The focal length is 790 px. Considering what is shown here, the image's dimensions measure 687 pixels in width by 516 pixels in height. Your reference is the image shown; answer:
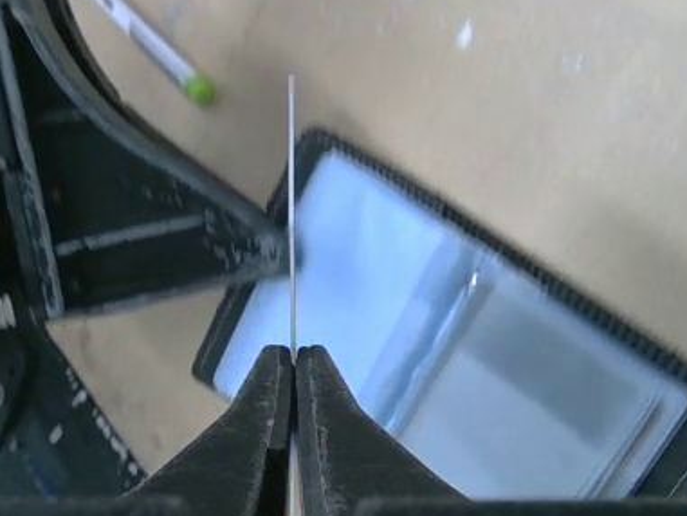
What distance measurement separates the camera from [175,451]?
13.29 inches

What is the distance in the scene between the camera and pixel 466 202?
0.799ft

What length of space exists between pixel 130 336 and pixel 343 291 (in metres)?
0.134

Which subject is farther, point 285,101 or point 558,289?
point 285,101

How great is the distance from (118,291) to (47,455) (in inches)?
7.61

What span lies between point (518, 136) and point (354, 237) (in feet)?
0.218

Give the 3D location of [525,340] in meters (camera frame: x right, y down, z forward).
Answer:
(0.052, 0.024, 0.228)

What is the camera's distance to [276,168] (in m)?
0.297

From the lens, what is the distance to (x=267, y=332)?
0.300 meters

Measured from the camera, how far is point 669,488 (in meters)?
0.200

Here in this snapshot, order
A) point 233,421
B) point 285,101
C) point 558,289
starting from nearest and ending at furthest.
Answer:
point 233,421 < point 558,289 < point 285,101

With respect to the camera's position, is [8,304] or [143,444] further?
[143,444]

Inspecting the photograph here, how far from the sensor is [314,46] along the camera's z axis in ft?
0.933

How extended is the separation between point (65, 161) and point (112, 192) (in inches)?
0.66

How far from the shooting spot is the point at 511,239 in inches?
9.19

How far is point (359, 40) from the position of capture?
0.889 feet

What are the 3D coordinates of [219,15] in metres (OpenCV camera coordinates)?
(-0.051, -0.098, 0.319)

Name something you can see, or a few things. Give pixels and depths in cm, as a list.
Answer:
- holder (500, 358): 23.4 cm
- pen (145, 36): 33.7 cm
